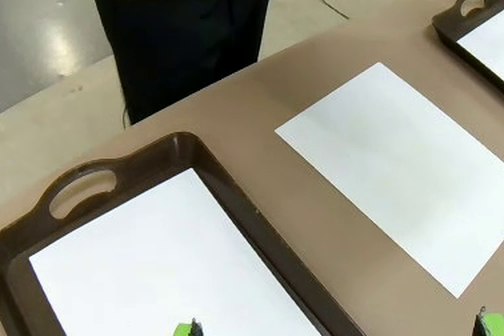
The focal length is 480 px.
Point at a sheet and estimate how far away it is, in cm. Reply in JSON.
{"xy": [395, 155], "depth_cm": 60.4}
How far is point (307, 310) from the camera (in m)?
0.47
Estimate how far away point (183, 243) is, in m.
0.48
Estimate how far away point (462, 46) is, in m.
0.71
